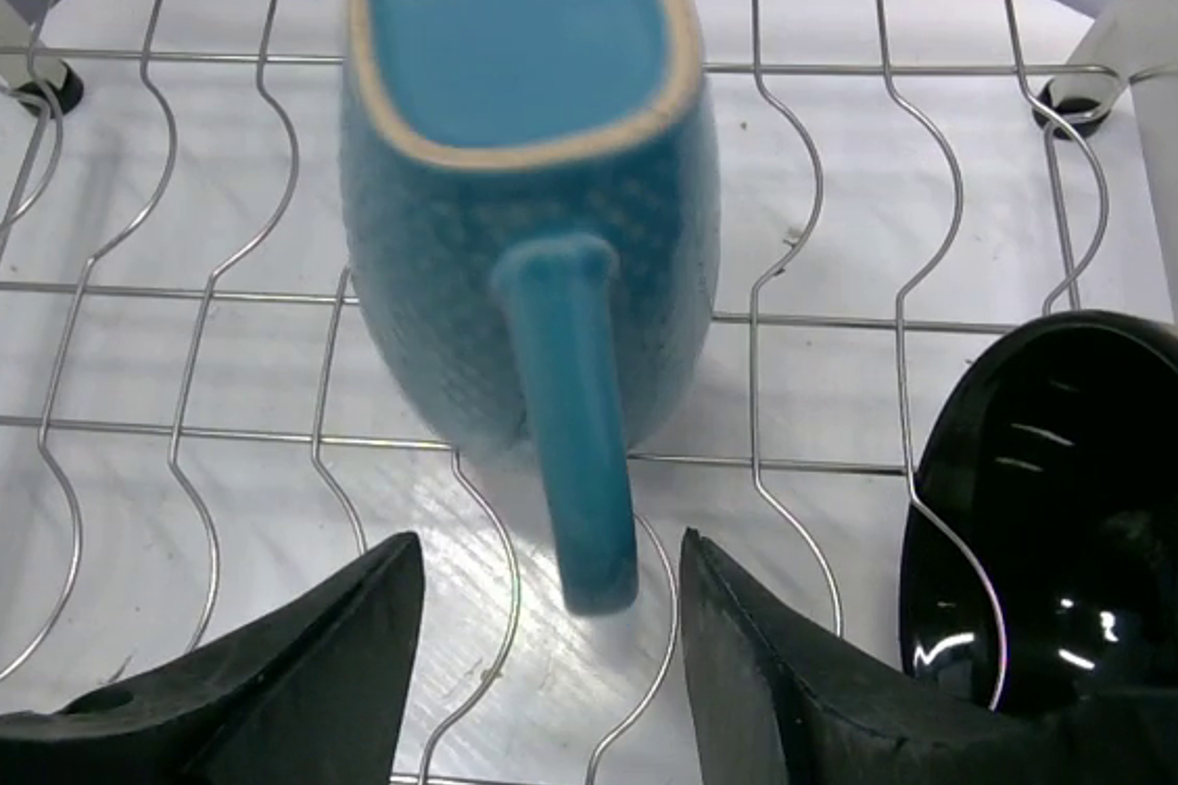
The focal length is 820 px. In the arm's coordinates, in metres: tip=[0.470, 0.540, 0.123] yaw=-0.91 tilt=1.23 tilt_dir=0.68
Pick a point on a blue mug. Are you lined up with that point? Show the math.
Blue mug: at (529, 165)
Going straight down, the gripper lands at: (583, 632)
Gap right in the picture ≈ 0.004 m
Gap up in the picture ≈ 0.039 m
Picture right, in the arm's axes = (cos(yaw), sin(yaw)) = (cos(-0.91), sin(-0.91)) = (0.614, -0.790)
Picture up, in the arm's axes = (-sin(yaw), cos(yaw)) = (0.790, 0.614)
Move = gap right × picture right + gap up × picture up = 0.004 × (0.614, -0.790) + 0.039 × (0.790, 0.614) = (0.033, 0.021) m
Goal = tip + move = (0.470, 0.540) + (0.033, 0.021) = (0.503, 0.561) m
Distance to move = √(0.033² + 0.021²) = 0.039 m
Lined up (within 0.02 m)? 0.039 ≥ 0.02, so no
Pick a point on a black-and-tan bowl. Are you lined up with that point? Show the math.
Black-and-tan bowl: at (1062, 520)
Going straight down, the gripper lands at: (583, 632)
Gap right in the picture ≈ 0.107 m
Gap up in the picture ≈ 0.013 m
Picture right, in the arm's axes = (cos(yaw), sin(yaw)) = (cos(-0.91), sin(-0.91)) = (0.614, -0.790)
Picture up, in the arm's axes = (-sin(yaw), cos(yaw)) = (0.790, 0.614)
Move = gap right × picture right + gap up × picture up = 0.107 × (0.614, -0.790) + 0.013 × (0.790, 0.614) = (0.076, -0.077) m
Goal = tip + move = (0.470, 0.540) + (0.076, -0.077) = (0.546, 0.463) m
Distance to move = √(0.076² + (-0.077)²) = 0.108 m
Lined up (within 0.02 m)? 0.108 ≥ 0.02, so no
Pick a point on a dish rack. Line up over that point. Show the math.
Dish rack: at (143, 332)
Going straight down, the gripper lands at: (583, 632)
Gap right in the picture ≈ -0.153 m
Gap up in the picture ≈ 0.103 m
Picture right, in the arm's axes = (cos(yaw), sin(yaw)) = (cos(-0.91), sin(-0.91)) = (0.614, -0.790)
Picture up, in the arm's axes = (-sin(yaw), cos(yaw)) = (0.790, 0.614)
Move = gap right × picture right + gap up × picture up = -0.153 × (0.614, -0.790) + 0.103 × (0.790, 0.614) = (-0.013, 0.184) m
Goal = tip + move = (0.470, 0.540) + (-0.013, 0.184) = (0.457, 0.724) m
Distance to move = √((-0.013)² + 0.184²) = 0.184 m
Lined up already (within 0.02 m)? 0.184 ≥ 0.02, so no
